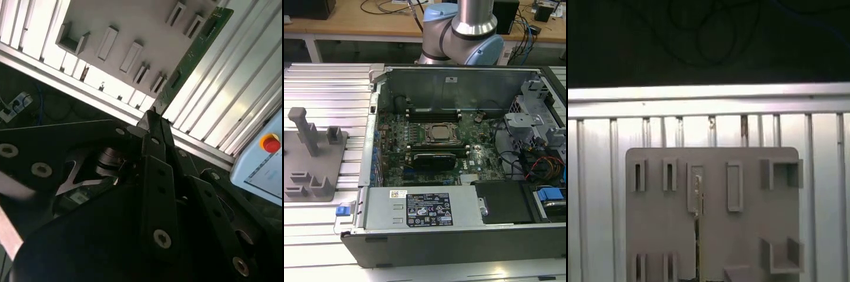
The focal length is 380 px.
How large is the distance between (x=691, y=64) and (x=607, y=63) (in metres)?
0.28

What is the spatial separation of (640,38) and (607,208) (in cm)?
94.0

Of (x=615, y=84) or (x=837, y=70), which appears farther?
(x=837, y=70)

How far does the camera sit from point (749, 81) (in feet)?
4.28

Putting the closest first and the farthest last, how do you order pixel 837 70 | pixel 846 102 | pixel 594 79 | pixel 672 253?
pixel 672 253
pixel 846 102
pixel 594 79
pixel 837 70

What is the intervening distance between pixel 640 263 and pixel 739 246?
118mm

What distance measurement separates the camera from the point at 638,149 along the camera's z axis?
441mm

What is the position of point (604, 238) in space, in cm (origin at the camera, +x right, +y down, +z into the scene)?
(-12.6, 11.8, 43.9)

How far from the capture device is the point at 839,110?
47.8cm

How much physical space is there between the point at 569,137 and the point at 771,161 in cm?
23.8

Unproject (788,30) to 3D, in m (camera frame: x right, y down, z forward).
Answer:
(0.269, -0.379, 1.327)

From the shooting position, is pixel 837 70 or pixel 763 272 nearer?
pixel 763 272

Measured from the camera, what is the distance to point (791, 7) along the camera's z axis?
133.4 centimetres

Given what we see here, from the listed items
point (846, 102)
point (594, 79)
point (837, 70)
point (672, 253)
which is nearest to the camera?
point (672, 253)

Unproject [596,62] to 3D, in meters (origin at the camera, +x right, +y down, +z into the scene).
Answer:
(-0.379, -0.264, 1.247)

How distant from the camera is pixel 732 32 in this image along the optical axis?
130.6cm

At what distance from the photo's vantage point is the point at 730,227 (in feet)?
1.47

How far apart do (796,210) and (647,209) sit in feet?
0.58

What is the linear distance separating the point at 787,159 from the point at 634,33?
990 mm

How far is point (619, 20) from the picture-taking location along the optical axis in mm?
1267

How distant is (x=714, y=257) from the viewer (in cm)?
44.5

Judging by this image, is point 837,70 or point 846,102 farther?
point 837,70

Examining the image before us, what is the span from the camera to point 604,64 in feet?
4.10
